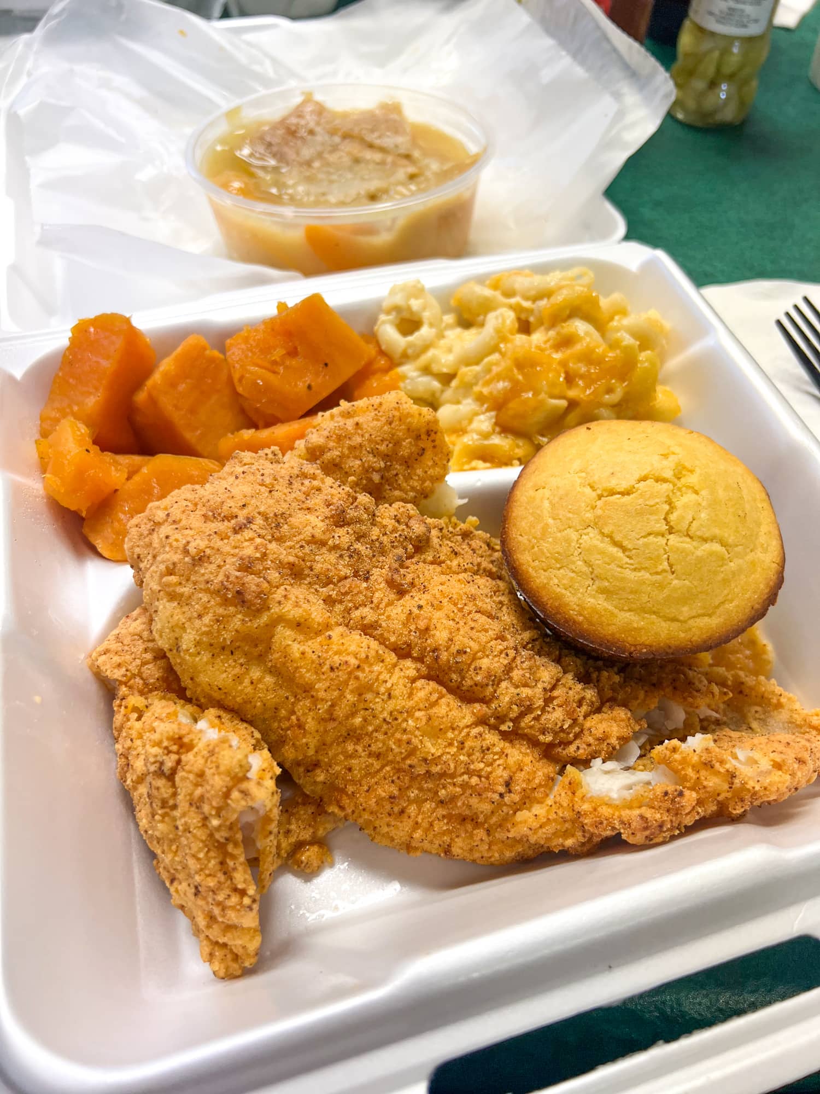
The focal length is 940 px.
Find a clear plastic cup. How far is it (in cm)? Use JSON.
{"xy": [356, 222], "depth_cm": 35.2}
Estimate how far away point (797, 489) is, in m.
0.275
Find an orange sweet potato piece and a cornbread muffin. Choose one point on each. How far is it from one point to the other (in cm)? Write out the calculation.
Orange sweet potato piece: at (293, 360), depth ≈ 29.7 cm
Cornbread muffin: at (643, 539), depth ≈ 23.3 cm
Difference in the image plane ≈ 11.0 cm
Depth difference = 29.7 − 23.3 = 6.4 cm
Total distance = √(difference in the image plane² + depth difference²) = √(11.0² + 6.4²) = 12.7 cm
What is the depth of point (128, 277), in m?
0.355
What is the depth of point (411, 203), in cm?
35.5
